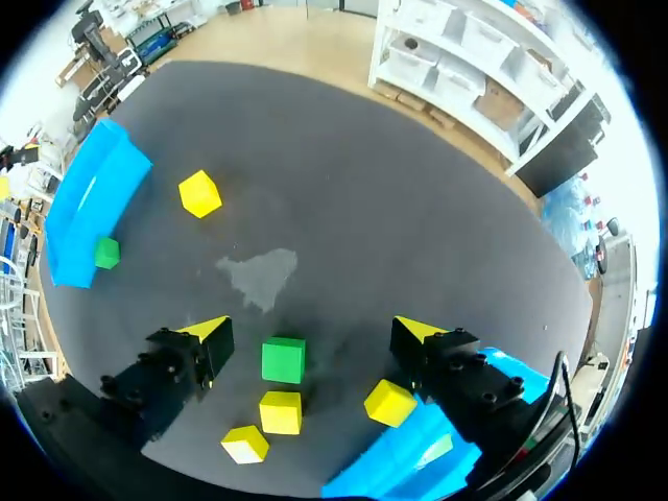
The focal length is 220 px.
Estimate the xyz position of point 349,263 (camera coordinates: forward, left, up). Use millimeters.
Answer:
(185, -24, -17)

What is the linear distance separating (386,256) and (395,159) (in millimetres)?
103

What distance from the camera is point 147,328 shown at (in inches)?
6.85

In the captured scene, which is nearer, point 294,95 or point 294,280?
point 294,280

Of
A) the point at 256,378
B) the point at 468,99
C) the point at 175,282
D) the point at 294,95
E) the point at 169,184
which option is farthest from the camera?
the point at 468,99

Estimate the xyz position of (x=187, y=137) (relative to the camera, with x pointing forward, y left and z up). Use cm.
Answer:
(23.1, 17.8, 14.2)

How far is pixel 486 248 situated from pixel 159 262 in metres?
0.346

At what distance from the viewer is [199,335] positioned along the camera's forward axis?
7.5cm

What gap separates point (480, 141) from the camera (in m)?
1.030

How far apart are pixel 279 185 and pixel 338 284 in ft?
0.354

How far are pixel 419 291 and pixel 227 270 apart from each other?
0.172m

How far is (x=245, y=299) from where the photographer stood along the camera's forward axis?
0.180 metres

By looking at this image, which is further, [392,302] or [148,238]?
[148,238]

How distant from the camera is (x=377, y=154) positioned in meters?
0.210

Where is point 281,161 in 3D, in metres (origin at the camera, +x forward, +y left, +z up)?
(0.212, 0.040, 0.084)

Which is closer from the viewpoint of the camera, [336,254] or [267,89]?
[336,254]

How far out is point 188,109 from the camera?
0.813 feet

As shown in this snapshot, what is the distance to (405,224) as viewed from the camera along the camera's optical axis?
191 mm

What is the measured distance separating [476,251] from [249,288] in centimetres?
22.0

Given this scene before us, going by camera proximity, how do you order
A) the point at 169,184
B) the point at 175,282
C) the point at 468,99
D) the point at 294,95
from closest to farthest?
the point at 175,282
the point at 169,184
the point at 294,95
the point at 468,99

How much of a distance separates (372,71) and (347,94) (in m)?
1.245

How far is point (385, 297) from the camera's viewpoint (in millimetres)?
176

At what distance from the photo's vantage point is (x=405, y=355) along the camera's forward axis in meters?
0.085
